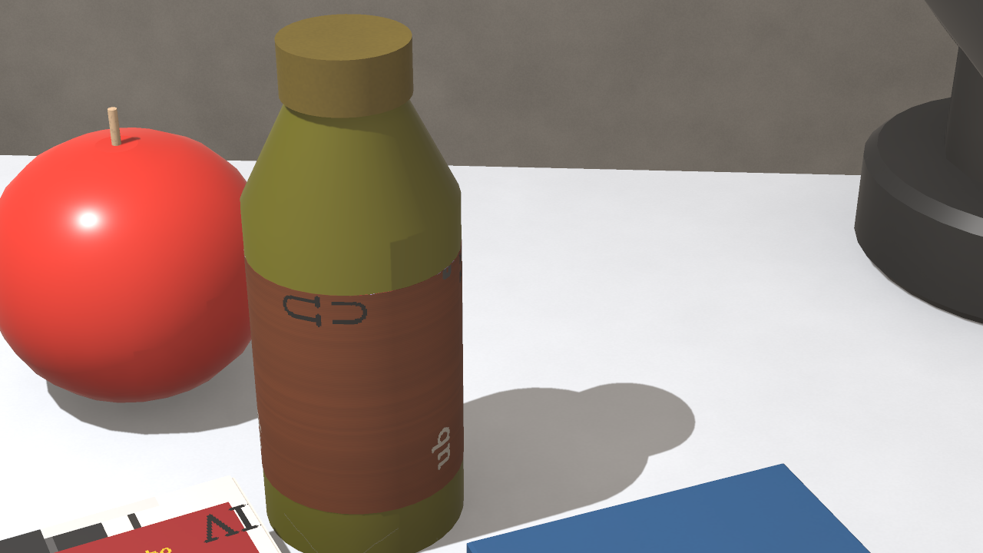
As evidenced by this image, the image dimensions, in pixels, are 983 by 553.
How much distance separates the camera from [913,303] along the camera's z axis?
48.4 centimetres

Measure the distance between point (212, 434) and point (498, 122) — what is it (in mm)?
311

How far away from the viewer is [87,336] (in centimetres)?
39.4

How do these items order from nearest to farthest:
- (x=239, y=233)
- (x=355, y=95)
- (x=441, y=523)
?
(x=355, y=95), (x=441, y=523), (x=239, y=233)

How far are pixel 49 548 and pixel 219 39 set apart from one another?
382mm

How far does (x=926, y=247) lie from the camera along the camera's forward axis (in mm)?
473

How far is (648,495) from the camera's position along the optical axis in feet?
1.30

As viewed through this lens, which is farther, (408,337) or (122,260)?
(122,260)

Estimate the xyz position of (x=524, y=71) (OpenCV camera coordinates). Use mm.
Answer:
(15, -92, 685)

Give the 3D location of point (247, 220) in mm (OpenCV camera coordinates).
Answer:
(-55, -13, 341)

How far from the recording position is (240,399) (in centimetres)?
43.5

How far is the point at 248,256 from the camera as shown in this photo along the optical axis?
347 millimetres

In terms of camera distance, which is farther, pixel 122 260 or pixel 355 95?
pixel 122 260

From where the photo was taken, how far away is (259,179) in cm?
34.0

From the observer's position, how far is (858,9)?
0.66 metres

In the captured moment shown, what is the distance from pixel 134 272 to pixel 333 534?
8.6cm

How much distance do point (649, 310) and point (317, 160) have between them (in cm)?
17.8

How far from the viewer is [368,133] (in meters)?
0.33

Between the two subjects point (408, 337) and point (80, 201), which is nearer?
point (408, 337)

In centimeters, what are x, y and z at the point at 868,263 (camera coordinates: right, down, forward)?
(12.6, -0.4, 50.8)

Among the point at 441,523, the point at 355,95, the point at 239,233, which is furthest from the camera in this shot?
the point at 239,233

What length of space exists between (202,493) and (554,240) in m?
0.20

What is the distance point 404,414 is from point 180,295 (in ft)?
0.26
